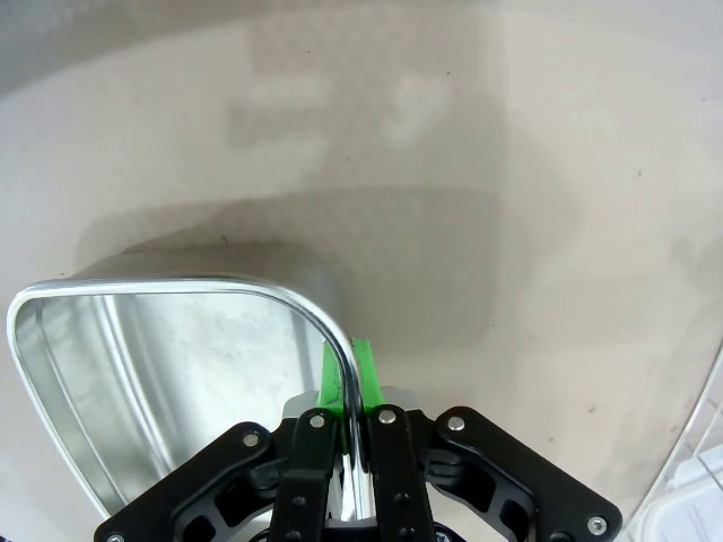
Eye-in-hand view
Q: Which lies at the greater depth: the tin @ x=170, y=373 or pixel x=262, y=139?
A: tin @ x=170, y=373
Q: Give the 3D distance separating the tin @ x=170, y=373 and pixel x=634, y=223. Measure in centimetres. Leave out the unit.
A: 21.7
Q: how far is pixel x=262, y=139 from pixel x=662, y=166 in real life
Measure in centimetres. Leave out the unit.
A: 16.0
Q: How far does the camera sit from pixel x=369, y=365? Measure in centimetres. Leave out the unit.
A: 13.2
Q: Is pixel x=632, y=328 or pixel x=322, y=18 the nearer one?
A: pixel x=322, y=18
